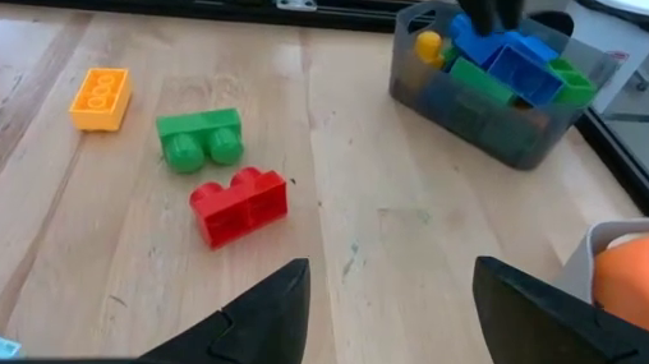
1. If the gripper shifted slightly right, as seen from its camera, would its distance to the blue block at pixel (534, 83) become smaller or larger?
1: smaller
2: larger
1
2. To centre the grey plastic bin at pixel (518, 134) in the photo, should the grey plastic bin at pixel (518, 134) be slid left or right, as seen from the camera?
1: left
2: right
1
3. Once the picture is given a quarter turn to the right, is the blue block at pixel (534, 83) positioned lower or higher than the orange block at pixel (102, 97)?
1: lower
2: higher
1
